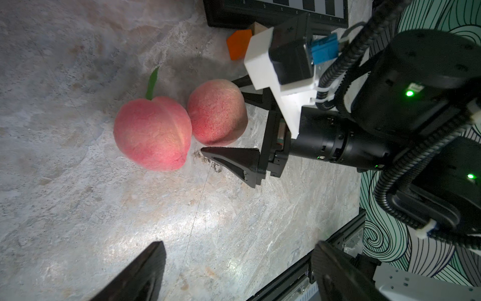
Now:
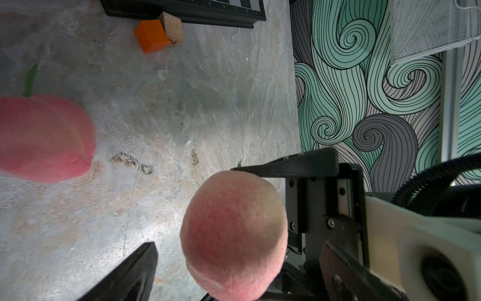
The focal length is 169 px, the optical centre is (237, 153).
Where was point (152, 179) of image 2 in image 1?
[220, 177]
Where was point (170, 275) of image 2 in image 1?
[221, 271]
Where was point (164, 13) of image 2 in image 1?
[255, 23]
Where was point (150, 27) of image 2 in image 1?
[241, 36]
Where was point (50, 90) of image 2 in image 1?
[161, 90]
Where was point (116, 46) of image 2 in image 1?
[211, 53]
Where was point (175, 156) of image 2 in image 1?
hidden
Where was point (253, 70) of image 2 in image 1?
hidden
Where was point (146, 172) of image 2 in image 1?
[217, 170]
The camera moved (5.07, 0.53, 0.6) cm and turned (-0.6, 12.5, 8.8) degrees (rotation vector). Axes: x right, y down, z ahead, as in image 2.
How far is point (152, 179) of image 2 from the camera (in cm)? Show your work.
In image 1: (220, 177)
Lens distortion: small
With the camera's turn undone = (220, 177) rotated by (0.6, -12.5, -8.8) degrees = (186, 182)
Shift in x = 186 − 152 = 34 px
Pixels from centre = 186 − 237 = -51 px
Depth = (focal length × move right − pixels from centre × move ahead) ÷ shift = (169 × 5.07 − (-51) × 0.6) ÷ 34 = (856.83 − (-30.6)) ÷ 34 = 887.43 ÷ 34 = 26.1 cm
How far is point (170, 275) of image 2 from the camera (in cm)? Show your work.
In image 1: (221, 271)
Lens distortion: small, but non-square pixels can throw off triangulation
Depth by eye ≈ 28.3 cm
